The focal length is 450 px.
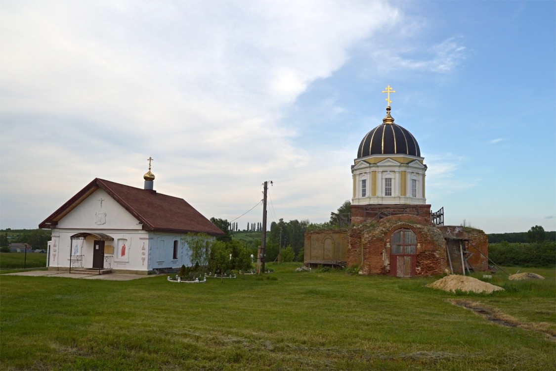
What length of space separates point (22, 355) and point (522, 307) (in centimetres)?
1527

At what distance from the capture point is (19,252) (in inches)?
1967

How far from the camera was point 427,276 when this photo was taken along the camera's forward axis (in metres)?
29.1

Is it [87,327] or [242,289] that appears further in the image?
[242,289]

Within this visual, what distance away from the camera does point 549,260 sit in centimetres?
4978

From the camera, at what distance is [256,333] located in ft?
33.8

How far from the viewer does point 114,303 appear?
1456cm

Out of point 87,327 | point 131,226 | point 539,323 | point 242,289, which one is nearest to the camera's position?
point 87,327

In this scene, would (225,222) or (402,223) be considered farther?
(225,222)

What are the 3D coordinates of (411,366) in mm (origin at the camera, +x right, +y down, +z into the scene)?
(2422, 3288, 8195)

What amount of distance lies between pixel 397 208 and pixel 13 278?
98.1 feet

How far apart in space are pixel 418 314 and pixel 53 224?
24199 mm

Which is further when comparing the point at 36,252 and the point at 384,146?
the point at 36,252

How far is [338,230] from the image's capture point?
129 ft

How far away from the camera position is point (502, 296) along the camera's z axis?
1892 centimetres

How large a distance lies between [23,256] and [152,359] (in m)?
38.2

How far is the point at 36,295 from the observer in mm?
16141

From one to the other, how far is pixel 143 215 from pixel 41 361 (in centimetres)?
1948

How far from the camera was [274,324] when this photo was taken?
11500 mm

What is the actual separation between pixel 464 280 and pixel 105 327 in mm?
15976

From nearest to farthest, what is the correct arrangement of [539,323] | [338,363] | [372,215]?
1. [338,363]
2. [539,323]
3. [372,215]

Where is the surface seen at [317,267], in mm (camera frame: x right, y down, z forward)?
(3369, 7011, 38469)

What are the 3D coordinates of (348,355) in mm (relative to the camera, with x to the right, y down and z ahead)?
(1362, 3296, 8766)
